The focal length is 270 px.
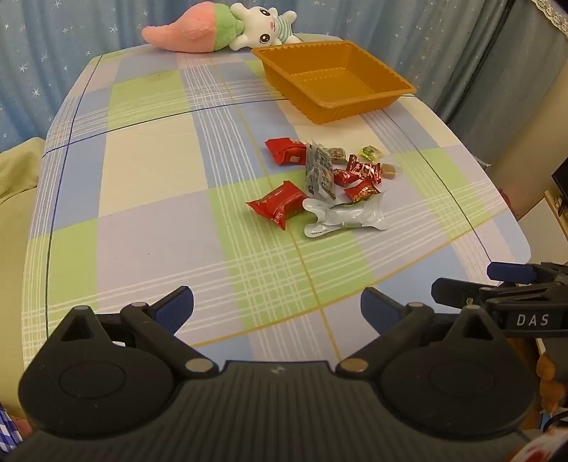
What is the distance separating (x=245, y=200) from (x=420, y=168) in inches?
11.78

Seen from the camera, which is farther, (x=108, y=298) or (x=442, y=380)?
(x=108, y=298)

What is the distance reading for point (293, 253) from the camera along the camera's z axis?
11.26 inches

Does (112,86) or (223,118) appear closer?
(223,118)

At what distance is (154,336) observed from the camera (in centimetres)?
7.1

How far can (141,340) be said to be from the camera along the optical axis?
7.2cm

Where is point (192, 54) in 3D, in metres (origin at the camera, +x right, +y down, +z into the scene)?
(-0.206, -0.412, 0.521)

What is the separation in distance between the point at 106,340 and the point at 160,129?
379 millimetres

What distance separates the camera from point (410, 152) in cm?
41.6

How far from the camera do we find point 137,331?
0.073 m

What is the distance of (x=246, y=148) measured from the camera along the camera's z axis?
363 mm

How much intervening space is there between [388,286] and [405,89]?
0.387 meters

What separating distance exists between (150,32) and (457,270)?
2.616ft

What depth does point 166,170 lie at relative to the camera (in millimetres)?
326

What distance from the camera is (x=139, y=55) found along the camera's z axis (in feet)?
1.698

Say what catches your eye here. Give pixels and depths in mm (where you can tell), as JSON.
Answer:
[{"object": "brown cube", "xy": [388, 170], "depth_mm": 365}, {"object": "green-yellow sweet", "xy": [371, 152], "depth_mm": 372}, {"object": "grey sachet", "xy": [319, 174], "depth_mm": 304}, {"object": "checked tablecloth", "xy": [149, 170], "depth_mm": 322}, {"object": "empty orange tray", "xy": [376, 101]}, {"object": "yellow-green cloth", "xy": [14, 177]}]

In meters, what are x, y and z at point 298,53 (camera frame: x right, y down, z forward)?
(0.043, -0.351, 0.462)

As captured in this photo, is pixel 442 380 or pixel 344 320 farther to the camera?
pixel 344 320
